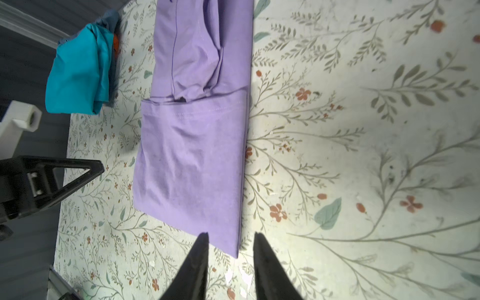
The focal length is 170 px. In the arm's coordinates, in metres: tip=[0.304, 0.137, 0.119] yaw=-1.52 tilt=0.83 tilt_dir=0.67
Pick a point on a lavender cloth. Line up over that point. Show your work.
Lavender cloth: at (190, 157)
Where the gripper would land: (282, 211)
Error right in the picture ≈ -0.134 m
Error up in the picture ≈ 0.063 m
Picture right, in the arm's axes = (cos(yaw), sin(yaw)) = (cos(-1.52), sin(-1.52)) = (0.051, -0.999)
Picture up, in the arm's axes = (-sin(yaw), cos(yaw)) = (0.999, 0.051)
Move = error right · picture right + error up · picture up = -0.134 · (0.051, -0.999) + 0.063 · (0.999, 0.051) = (0.056, 0.137) m
New position = tip + move = (0.304, 0.137) + (0.056, 0.137) = (0.360, 0.274) m
Distance to move = √(0.056² + 0.137²) = 0.148 m
Already lined up (within 0.02 m)? 0.148 ≥ 0.02, so no
